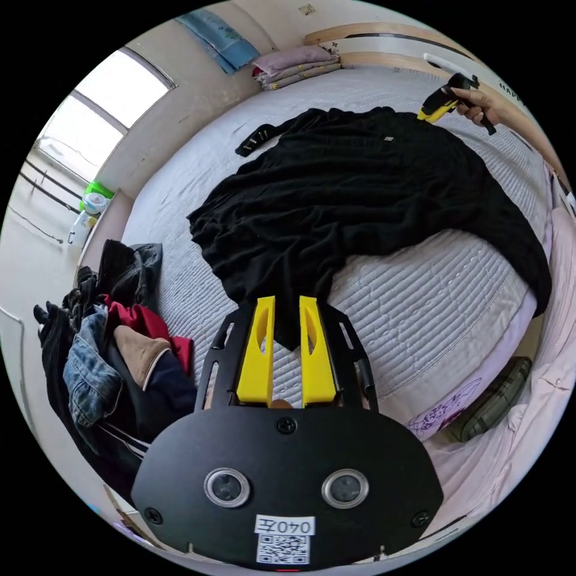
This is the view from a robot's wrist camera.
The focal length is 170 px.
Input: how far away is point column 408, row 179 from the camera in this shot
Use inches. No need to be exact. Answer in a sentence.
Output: Point column 408, row 179 has a depth from the camera of 7 in.
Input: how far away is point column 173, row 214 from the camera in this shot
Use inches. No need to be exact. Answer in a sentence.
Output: Point column 173, row 214 has a depth from the camera of 18 in.
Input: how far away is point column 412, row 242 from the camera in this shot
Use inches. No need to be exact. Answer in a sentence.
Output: Point column 412, row 242 has a depth from the camera of 6 in.
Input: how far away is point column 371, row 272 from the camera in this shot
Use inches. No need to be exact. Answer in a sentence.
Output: Point column 371, row 272 has a depth from the camera of 7 in.
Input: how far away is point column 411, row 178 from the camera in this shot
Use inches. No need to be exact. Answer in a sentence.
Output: Point column 411, row 178 has a depth from the camera of 7 in.
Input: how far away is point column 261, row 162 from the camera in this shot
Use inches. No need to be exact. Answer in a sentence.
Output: Point column 261, row 162 has a depth from the camera of 12 in.
